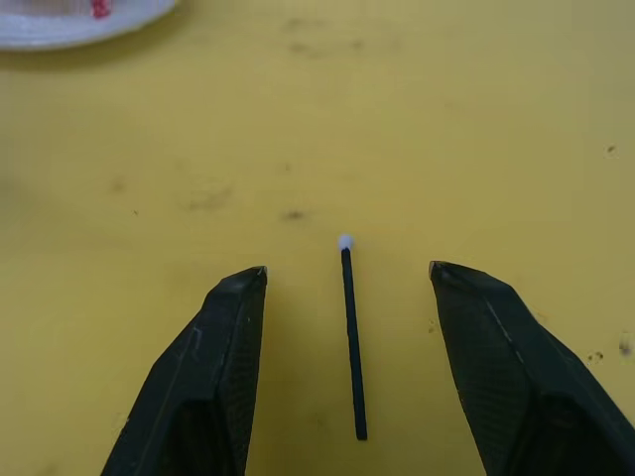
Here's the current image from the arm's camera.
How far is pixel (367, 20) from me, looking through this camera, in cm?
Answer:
Pixel (367, 20) sits about 20.6 centimeters away.
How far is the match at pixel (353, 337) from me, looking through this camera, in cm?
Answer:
The match at pixel (353, 337) sits about 10.4 centimeters away.
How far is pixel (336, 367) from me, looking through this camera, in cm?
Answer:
Pixel (336, 367) sits about 10.0 centimeters away.
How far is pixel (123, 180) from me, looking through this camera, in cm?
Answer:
Pixel (123, 180) sits about 13.3 centimeters away.
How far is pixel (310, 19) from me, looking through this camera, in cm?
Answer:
Pixel (310, 19) sits about 20.4 centimeters away.
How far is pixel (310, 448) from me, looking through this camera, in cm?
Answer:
Pixel (310, 448) sits about 8.8 centimeters away.
